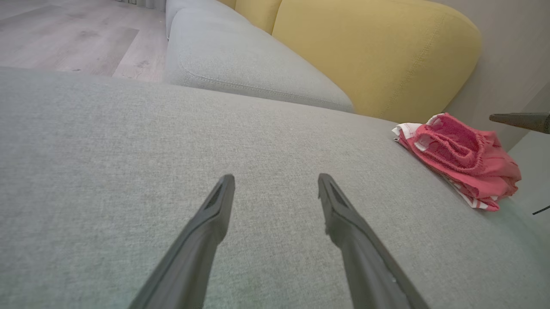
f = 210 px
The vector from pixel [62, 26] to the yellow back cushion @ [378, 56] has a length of 196.6 cm.
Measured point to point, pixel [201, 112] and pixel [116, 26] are 209.5 cm apart.
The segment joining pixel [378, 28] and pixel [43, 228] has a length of 88.0 cm.
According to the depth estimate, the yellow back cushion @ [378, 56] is 67.5 cm from the camera.
